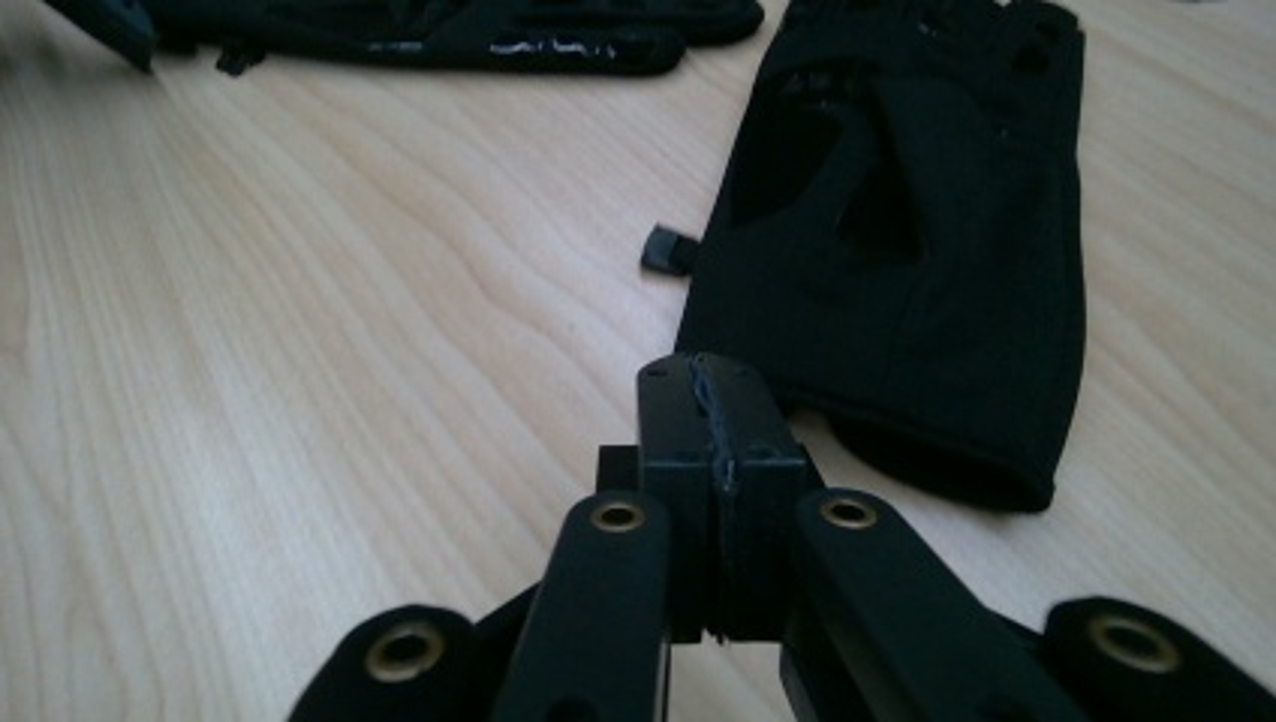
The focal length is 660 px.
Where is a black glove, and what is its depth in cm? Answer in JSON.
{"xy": [889, 293], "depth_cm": 15.7}
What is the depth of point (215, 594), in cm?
13.8
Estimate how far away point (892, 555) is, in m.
0.061
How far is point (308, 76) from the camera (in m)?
0.224
